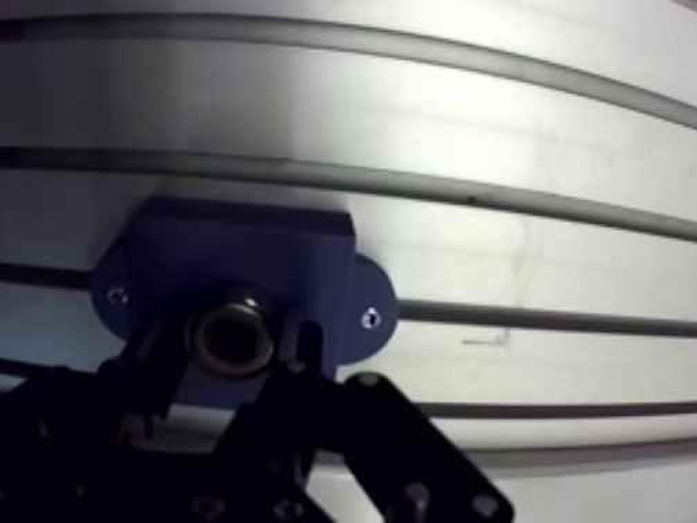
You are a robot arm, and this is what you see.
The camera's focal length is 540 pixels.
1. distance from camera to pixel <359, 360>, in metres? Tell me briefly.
The distance from the camera to pixel <359, 360> is 0.205m.
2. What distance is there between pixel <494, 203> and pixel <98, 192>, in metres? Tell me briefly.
Straight-line distance, pixel <494, 203> to pixel <98, 192>: 0.151m.
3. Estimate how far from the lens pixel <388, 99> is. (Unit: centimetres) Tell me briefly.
Along the camera's viewing axis, pixel <388, 99> is 17.9cm out.
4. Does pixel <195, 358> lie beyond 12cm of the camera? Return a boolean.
true
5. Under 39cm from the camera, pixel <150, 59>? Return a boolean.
true
